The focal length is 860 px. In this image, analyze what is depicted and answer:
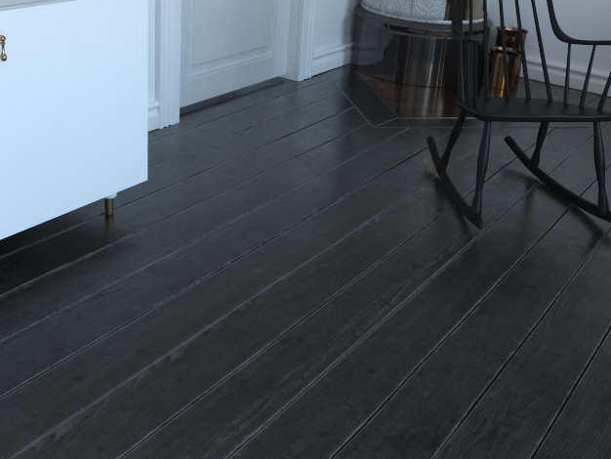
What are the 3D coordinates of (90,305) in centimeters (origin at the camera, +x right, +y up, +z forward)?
(-57, -20, 232)

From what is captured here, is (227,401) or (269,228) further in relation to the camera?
(269,228)

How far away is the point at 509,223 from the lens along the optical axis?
2974 mm

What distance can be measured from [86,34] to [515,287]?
1436 mm

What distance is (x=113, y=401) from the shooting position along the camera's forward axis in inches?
77.2

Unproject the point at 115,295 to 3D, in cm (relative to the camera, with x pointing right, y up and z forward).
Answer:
(-51, -18, 237)

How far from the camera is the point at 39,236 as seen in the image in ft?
8.70

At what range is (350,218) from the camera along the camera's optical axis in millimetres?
2922

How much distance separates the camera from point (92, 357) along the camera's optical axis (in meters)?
2.11

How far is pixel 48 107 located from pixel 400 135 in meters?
1.78

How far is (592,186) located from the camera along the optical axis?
335cm

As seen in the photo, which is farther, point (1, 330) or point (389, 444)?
point (1, 330)

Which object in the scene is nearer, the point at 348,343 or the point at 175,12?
the point at 348,343

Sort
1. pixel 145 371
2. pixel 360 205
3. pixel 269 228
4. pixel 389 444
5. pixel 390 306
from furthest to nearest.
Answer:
pixel 360 205, pixel 269 228, pixel 390 306, pixel 145 371, pixel 389 444

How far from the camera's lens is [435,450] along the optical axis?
1872 millimetres

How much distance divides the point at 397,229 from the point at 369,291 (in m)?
0.45

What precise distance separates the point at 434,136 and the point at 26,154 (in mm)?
1951

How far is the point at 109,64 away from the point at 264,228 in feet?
2.34

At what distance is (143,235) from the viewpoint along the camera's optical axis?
2700mm

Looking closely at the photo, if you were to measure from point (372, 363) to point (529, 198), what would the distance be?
51.7 inches

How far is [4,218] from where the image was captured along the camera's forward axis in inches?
92.4

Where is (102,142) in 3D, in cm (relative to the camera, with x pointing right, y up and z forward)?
(-60, 26, 257)

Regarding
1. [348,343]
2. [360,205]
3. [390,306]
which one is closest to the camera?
[348,343]
